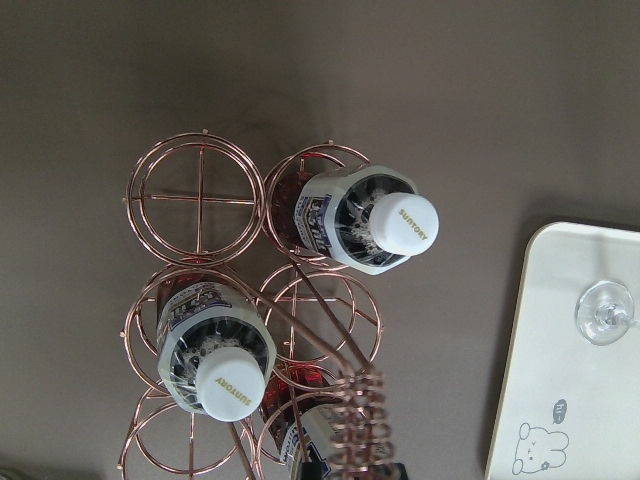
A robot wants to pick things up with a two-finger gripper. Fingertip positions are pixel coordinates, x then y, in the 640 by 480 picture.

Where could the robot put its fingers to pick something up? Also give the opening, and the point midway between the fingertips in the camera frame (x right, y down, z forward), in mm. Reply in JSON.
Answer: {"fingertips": [[346, 273], [392, 157]], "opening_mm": 70, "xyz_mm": [27, -15, 259]}

